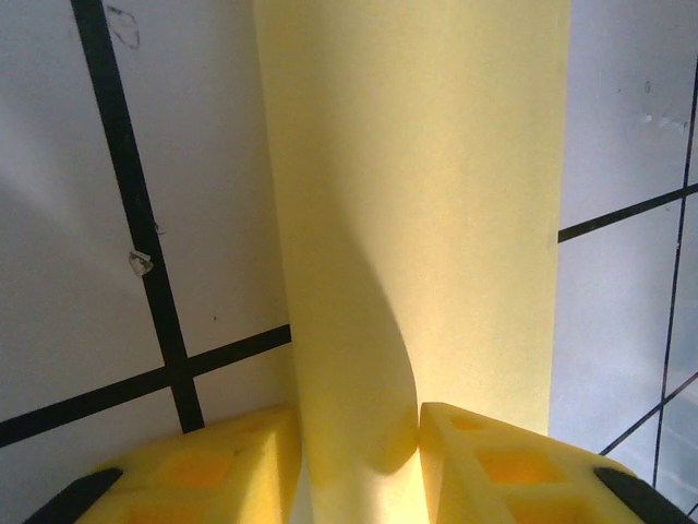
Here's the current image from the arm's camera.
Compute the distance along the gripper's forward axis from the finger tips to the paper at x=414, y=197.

1.8 centimeters

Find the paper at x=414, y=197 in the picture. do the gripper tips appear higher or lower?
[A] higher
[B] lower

B

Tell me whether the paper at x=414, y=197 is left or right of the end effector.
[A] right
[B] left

A

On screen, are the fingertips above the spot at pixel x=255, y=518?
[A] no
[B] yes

B

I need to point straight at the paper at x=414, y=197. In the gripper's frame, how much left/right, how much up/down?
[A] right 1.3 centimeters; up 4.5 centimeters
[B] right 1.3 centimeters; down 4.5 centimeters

A

